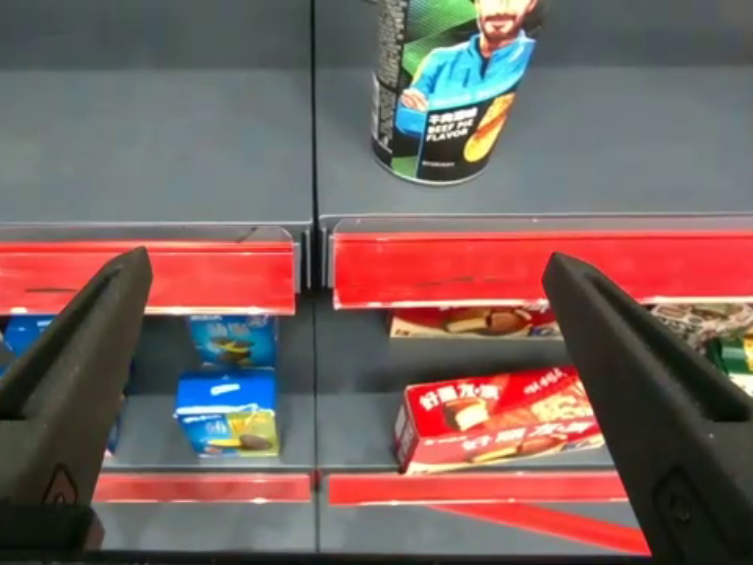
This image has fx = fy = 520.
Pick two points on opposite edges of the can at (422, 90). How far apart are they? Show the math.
Actual size ≈ 6.7 cm
Endpoints: (373, 89), (514, 93)
Size in pixels = √((514 − 373)² + (93 − 89)²) = 141 px
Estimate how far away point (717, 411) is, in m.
0.08
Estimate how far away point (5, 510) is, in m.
0.06
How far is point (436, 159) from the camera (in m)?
0.27
